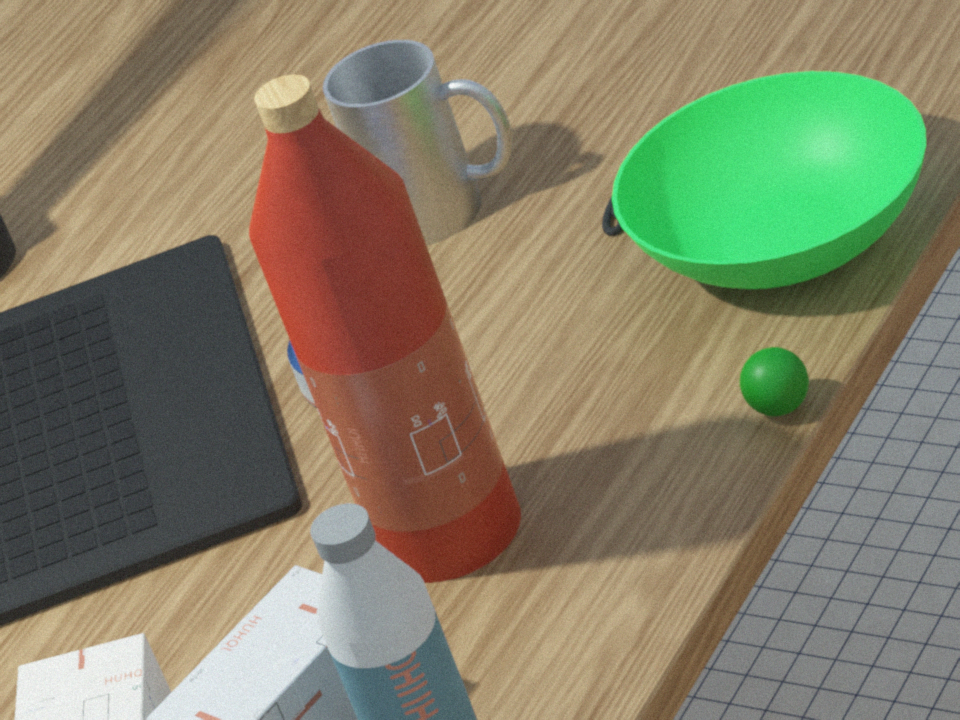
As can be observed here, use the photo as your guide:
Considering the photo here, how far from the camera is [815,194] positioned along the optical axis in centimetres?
197.6

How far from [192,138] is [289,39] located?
12.4 cm

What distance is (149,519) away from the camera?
1889 mm

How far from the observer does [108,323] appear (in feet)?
6.785

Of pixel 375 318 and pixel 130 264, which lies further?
pixel 130 264

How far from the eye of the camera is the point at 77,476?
6.382 feet

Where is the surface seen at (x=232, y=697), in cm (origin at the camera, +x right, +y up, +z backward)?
(-13.0, -17.7, -165.4)

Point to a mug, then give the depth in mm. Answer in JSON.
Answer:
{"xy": [416, 129], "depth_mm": 2009}

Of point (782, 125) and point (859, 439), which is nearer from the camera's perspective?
point (782, 125)

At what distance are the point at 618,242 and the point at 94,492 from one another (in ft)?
1.200

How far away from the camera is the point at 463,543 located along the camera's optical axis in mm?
1777

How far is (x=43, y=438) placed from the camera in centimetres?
198.7

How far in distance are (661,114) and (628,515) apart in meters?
0.402

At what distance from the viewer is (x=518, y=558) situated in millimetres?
1788

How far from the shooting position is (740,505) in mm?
1771

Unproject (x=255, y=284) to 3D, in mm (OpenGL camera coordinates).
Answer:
(-148, 50, -2078)

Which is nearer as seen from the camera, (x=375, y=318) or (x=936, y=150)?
(x=375, y=318)

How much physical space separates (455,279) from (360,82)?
0.149m
